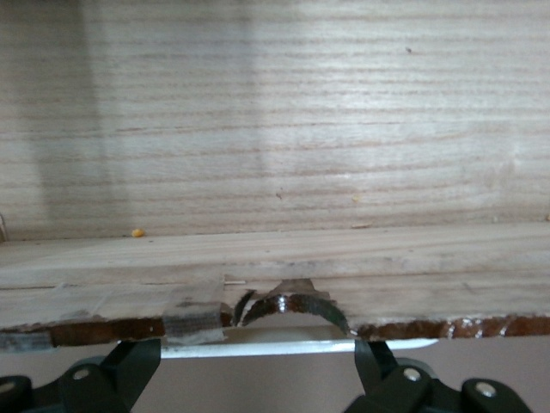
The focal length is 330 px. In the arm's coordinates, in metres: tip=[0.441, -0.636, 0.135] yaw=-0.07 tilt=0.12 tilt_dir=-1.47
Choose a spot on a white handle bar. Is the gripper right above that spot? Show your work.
White handle bar: at (257, 348)
Spot straight below the gripper: (256, 336)
Offset right in the image ≈ 0.001 m
Offset up in the image ≈ -0.001 m
Image right, in the arm's axes = (cos(yaw), sin(yaw)) = (cos(-0.07), sin(-0.07)) = (0.998, -0.070)
Image up, in the arm's axes = (-sin(yaw), cos(yaw)) = (0.070, 0.998)
Move = offset right × image right + offset up × image up = 0.001 × (0.998, -0.070) + (-0.001) × (0.070, 0.998) = (0.001, -0.001) m
Target = tip + move = (0.441, -0.636) + (0.001, -0.001) = (0.442, -0.637) m
Distance to move = √(0.001² + (-0.001)²) = 0.001 m
Lined up (within 0.02 m)? 0.001 < 0.02, so yes
